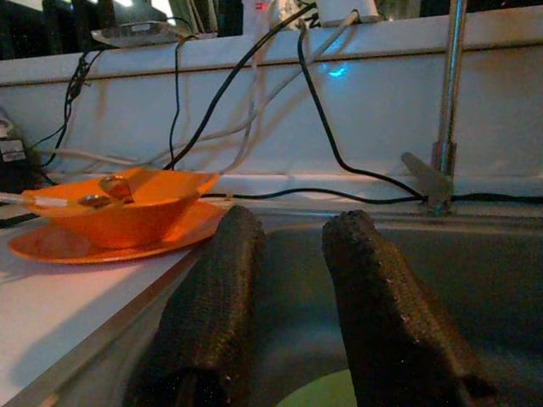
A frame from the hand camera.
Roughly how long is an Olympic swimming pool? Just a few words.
50 metres long.

Depth of the metal faucet stem at x=450, y=102 from the viewer in inches? Leave out the unit.
14.8

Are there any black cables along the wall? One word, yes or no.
Yes

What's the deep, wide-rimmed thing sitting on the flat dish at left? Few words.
An orange bowl.

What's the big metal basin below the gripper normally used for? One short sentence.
It's normally used for washing dishes and other items.

Which has the larger distance to the camera, pixel x=487, y=158 or pixel x=404, y=351?
pixel x=487, y=158

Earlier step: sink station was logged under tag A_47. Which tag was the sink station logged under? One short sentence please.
The sink station was logged under tag A_47.

